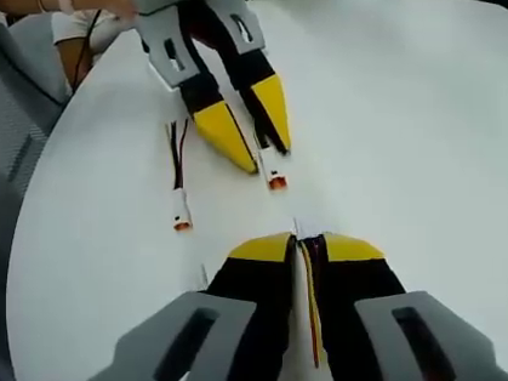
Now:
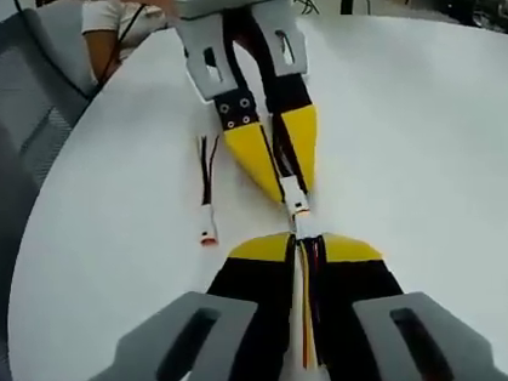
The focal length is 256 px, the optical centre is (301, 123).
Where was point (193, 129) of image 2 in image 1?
[162, 118]
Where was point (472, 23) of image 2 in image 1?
out of view
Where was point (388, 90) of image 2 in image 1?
[359, 59]
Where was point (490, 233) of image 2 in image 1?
[481, 191]
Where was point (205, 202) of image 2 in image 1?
[177, 186]
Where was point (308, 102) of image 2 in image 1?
[271, 72]
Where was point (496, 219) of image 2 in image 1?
[485, 176]
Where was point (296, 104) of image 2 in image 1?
[260, 77]
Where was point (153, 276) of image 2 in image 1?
[132, 269]
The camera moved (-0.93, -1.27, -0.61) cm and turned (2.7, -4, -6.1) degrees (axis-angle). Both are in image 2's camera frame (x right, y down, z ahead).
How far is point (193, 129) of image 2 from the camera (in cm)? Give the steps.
Match in image 1: (162, 118)
Lens distortion: too large to triangulate
Depth by eye ~ 21.7 cm
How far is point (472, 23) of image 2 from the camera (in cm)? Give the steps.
Match in image 1: out of view, so can't triangulate
Depth by eye ~ 362.4 cm
